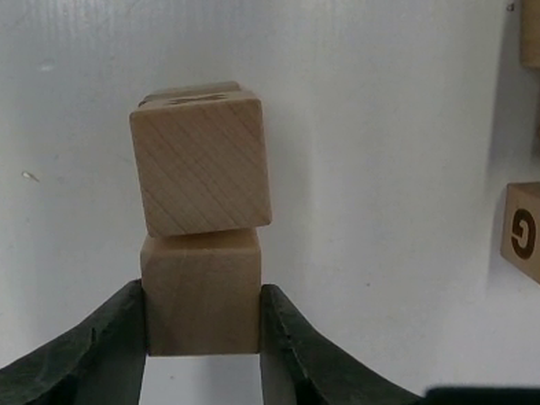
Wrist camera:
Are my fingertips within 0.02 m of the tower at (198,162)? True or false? false
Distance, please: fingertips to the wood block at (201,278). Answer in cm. 1.8
